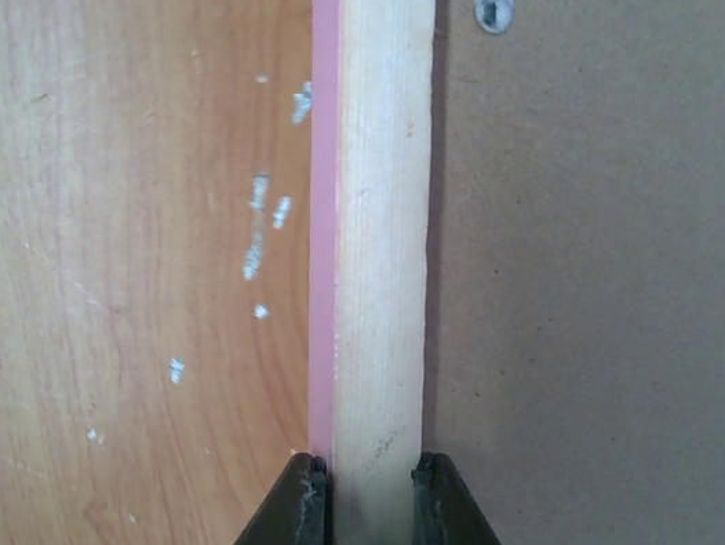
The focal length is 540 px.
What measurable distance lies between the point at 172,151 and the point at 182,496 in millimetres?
109

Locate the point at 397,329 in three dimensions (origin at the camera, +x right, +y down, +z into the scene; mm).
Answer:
(6, 10, 92)

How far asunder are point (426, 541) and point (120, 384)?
132 mm

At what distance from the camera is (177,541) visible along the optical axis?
172 millimetres

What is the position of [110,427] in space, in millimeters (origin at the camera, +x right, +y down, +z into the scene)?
(-79, 48, 166)

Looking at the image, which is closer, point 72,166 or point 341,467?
point 341,467

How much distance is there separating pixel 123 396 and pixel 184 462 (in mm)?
29

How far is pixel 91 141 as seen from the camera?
0.519 feet

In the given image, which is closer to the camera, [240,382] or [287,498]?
[287,498]

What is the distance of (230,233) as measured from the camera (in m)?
0.166

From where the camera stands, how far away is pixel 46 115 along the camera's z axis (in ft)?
0.511

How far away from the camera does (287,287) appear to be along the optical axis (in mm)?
170

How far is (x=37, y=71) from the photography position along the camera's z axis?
0.155 m

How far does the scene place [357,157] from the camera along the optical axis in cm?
8.9

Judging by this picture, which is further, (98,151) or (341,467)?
(98,151)

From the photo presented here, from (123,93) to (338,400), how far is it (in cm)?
12.1

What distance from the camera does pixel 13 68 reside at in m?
0.154

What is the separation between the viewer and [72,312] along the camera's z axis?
0.161 meters

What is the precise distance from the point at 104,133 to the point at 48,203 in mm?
26

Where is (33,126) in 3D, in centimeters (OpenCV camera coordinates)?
(-9.5, -4.2, 15.6)

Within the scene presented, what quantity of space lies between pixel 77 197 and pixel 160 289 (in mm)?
36
